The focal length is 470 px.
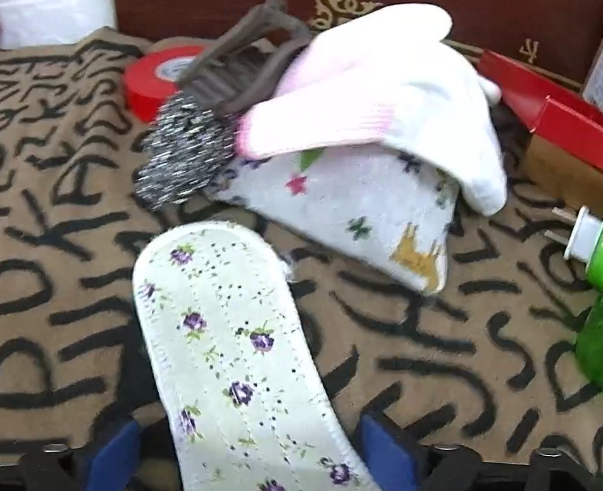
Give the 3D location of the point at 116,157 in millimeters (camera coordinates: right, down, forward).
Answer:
(-91, -46, 222)

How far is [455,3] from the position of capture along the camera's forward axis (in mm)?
296

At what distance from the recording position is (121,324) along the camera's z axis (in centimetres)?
16.5

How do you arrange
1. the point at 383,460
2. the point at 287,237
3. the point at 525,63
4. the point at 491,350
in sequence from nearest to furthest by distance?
1. the point at 383,460
2. the point at 491,350
3. the point at 287,237
4. the point at 525,63

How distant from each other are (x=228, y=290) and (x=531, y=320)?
0.421 feet

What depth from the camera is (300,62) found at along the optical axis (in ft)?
0.619

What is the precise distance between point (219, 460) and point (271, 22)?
0.558ft

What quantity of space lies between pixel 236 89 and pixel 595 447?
0.204 meters

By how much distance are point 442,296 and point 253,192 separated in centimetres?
8.8

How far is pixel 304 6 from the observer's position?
12.39 inches

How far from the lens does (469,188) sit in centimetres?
17.8

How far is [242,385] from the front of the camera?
143 millimetres

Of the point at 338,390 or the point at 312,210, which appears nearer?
the point at 338,390

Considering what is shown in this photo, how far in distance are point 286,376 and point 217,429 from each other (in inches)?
1.09

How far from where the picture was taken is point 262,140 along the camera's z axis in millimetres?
146

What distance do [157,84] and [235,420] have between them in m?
0.187

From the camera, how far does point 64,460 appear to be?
0.280ft

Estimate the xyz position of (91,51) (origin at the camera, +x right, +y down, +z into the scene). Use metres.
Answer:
(-0.138, -0.138, 0.283)

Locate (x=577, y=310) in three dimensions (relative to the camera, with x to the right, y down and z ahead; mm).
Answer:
(130, 25, 193)

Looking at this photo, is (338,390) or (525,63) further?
(525,63)

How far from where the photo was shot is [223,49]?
0.591 feet

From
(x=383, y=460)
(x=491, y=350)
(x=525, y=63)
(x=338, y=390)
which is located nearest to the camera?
(x=383, y=460)

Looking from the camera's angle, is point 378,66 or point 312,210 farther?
point 312,210
